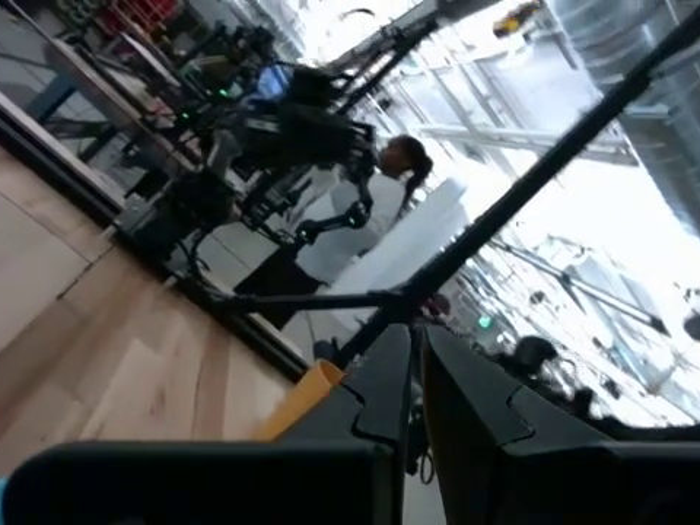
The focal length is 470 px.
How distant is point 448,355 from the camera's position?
0.284ft

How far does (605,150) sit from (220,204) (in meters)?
3.359

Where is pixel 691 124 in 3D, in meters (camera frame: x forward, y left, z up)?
(2.317, -1.770, 0.714)

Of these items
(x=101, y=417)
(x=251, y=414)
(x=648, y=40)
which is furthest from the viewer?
(x=648, y=40)

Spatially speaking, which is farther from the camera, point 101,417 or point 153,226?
point 153,226

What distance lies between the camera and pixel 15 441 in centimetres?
32.6

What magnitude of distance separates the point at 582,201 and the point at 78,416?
419.4 centimetres

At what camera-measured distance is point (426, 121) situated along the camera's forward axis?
4467 mm

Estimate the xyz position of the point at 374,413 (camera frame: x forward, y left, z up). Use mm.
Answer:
(64, -3, -21)

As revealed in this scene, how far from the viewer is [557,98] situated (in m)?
3.537

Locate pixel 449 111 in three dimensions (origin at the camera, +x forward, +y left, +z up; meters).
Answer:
(4.371, -0.940, 1.412)

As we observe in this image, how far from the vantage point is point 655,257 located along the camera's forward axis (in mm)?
3637

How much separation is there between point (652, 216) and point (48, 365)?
3.887 meters

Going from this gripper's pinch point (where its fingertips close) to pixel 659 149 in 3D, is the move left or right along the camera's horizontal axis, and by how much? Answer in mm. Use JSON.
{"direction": "right", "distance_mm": 1722}

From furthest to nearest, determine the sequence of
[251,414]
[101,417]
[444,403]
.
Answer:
[251,414] > [101,417] > [444,403]

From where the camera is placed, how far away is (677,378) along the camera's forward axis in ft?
12.619

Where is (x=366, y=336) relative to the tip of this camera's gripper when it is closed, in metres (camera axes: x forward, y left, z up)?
(0.729, -0.014, -0.111)

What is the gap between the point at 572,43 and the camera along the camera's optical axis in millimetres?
2439

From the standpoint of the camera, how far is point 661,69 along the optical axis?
0.747m

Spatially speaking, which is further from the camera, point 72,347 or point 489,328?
point 489,328

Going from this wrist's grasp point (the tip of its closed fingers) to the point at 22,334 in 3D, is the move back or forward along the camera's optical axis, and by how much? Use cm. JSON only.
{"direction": "forward", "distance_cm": 30.0}

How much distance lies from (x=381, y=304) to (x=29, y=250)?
0.528m

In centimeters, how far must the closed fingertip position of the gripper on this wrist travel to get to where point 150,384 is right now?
45.8

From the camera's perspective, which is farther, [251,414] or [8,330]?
[251,414]

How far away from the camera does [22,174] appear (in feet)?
2.048

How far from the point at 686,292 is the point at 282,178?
409.7 centimetres

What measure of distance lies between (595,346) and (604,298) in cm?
45.5
